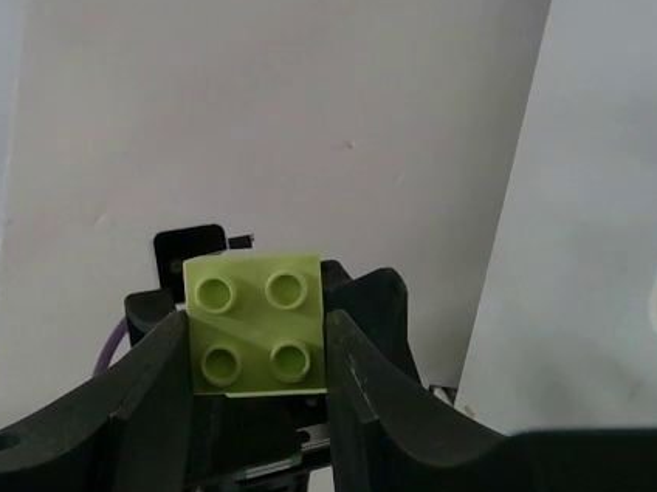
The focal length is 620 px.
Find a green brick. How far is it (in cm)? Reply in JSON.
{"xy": [254, 307], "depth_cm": 14.2}
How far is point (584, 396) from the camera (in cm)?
44.0
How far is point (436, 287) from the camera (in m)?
0.74
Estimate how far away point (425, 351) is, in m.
0.76
